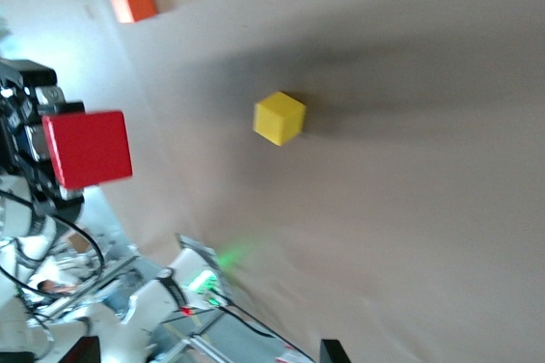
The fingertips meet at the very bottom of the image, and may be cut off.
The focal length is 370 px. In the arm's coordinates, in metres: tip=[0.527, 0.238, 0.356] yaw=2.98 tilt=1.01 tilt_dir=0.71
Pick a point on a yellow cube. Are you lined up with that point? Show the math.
Yellow cube: pixel (280, 119)
Spot straight below the gripper: (503, 70)
Gap right in the image ≈ -0.212 m
Gap up in the image ≈ -0.124 m
Image right, in the arm's axes = (cos(yaw), sin(yaw)) = (cos(2.98), sin(2.98)) = (-0.987, 0.161)
Image up, in the arm's axes = (-sin(yaw), cos(yaw)) = (-0.161, -0.987)
Move = gap right · image right + gap up · image up = -0.212 · (-0.987, 0.161) + (-0.124) · (-0.161, -0.987) = (0.229, 0.088) m
Goal = tip + move = (0.527, 0.238) + (0.229, 0.088) = (0.756, 0.326) m
Length of the move = √(0.229² + 0.088²) = 0.245 m
Lined up (within 0.02 m)? 0.245 ≥ 0.02, so no
